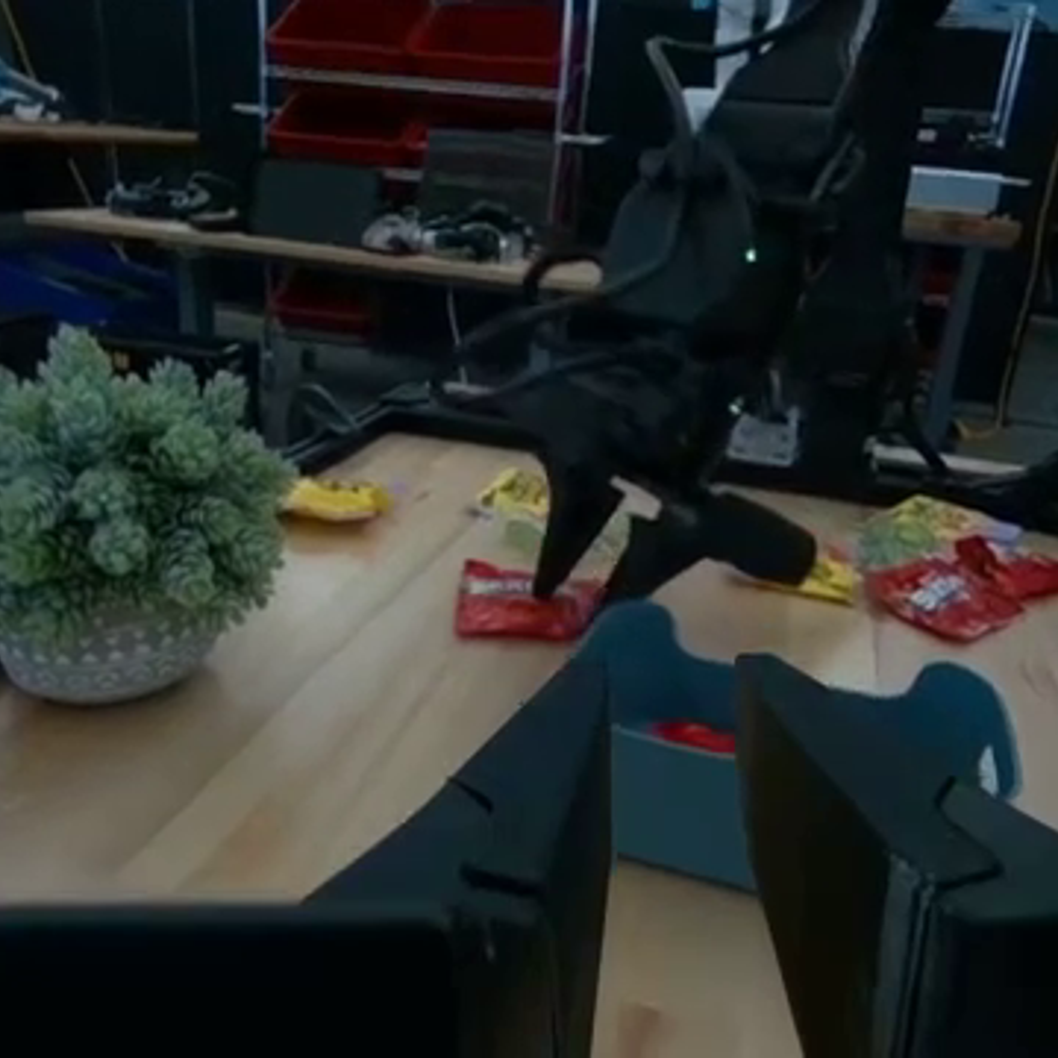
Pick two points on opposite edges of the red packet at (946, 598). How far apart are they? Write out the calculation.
True size ≈ 7.6 cm
Endpoints: (887, 569), (1002, 627)
Size in pixels = sqrt((1002 - 887)^2 + (627 - 569)^2) = 129 px
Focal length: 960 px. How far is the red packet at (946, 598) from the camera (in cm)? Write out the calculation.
Distance from the camera = focal length * true size / size in pixels = 960 * 7.6 / 129 = 56.6 cm
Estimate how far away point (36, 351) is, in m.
2.51
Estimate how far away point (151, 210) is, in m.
2.95
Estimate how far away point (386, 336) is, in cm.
332.7
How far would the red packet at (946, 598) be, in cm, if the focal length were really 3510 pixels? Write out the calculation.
Distance from the camera = focal length * true size / size in pixels = 3510 * 7.6 / 129 = 206.8 cm
